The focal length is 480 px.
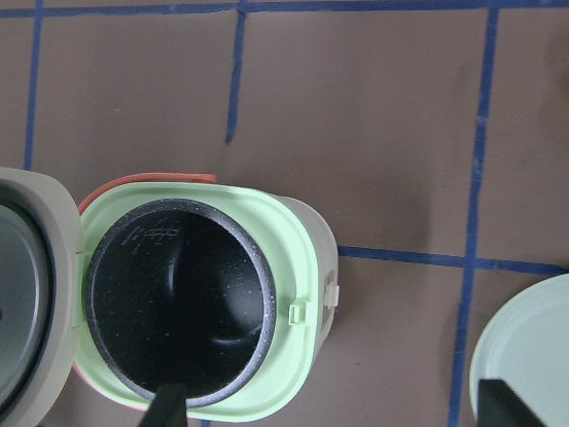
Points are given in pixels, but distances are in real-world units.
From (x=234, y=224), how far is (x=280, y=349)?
8.3cm

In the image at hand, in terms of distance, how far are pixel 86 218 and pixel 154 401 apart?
0.238m

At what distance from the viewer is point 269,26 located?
48.6cm

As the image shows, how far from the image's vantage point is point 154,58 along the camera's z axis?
51.7cm

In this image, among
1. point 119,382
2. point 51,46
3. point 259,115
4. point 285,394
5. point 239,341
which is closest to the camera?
point 285,394

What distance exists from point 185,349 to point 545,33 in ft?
1.367

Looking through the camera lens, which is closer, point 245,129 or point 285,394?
point 285,394

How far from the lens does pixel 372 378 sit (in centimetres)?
46.3

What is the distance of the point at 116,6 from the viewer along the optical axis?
0.528 meters

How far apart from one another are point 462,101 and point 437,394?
0.277m

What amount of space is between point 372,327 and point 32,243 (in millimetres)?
305

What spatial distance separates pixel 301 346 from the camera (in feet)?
0.983

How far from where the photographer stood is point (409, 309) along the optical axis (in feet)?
1.492

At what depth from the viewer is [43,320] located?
0.314m

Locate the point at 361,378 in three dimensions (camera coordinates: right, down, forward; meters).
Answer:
(0.076, 0.161, 0.466)

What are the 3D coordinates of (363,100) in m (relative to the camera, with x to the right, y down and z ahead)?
(0.077, -0.110, 0.464)

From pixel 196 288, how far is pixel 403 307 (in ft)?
0.645

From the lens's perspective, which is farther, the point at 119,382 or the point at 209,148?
the point at 209,148

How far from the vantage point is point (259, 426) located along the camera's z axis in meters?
0.490

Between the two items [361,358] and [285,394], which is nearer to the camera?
[285,394]

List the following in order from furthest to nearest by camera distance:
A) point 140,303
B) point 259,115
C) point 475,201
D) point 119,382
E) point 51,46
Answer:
point 51,46 > point 259,115 > point 475,201 > point 140,303 > point 119,382

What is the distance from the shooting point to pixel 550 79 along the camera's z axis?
16.66 inches

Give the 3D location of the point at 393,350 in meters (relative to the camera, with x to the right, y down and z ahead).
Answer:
(0.105, 0.132, 0.459)
